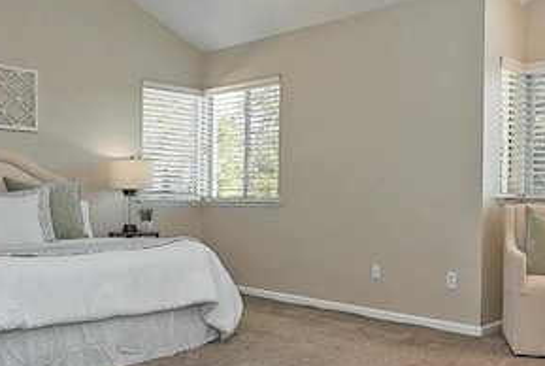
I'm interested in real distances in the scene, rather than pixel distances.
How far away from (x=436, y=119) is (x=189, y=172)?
2.88 m

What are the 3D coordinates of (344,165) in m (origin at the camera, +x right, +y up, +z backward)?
(0.60, 0.14, -5.58)

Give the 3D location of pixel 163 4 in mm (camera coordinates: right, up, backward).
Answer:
(-1000, 1642, -6385)

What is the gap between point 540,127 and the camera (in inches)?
198

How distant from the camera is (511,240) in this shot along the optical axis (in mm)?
4478

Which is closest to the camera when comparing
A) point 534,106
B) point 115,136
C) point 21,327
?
point 21,327

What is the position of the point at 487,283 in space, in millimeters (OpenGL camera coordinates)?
(1531, -719, -4719)

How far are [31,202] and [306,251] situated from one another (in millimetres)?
2284

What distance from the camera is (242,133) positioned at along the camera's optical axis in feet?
21.8

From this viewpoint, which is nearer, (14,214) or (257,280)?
(14,214)

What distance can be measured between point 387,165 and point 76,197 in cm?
243

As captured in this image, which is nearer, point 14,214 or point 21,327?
point 21,327

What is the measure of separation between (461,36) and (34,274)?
3245mm

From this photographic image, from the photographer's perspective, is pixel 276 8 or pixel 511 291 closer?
pixel 511 291

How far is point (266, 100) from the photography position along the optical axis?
639 cm

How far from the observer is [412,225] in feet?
16.7

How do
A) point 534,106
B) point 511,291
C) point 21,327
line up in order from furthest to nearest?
point 534,106, point 511,291, point 21,327

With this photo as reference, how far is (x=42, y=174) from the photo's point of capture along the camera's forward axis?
5.70 meters

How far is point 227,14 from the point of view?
20.4ft

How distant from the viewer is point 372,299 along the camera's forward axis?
5.34 m

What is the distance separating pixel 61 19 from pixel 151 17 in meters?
0.92

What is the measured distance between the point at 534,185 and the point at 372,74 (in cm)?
152

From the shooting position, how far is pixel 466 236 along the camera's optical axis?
15.6 feet
